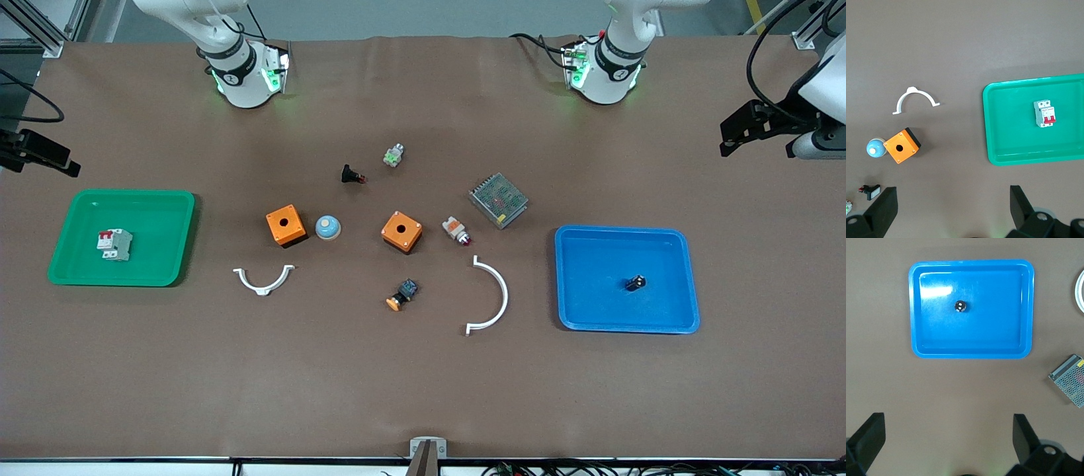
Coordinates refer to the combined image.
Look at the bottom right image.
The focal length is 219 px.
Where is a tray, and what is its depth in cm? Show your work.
Location: (916, 307)
Edge pixels: (910, 309), (1033, 309)
Apparent span = 1033 − 910 = 123 px
True span ≈ 33.6 cm
Distance = focal length × true span / apparent span = 219 × 33.6 / 123 = 59.8 cm
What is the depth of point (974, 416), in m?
0.683
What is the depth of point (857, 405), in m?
0.699
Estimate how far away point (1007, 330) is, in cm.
62.7
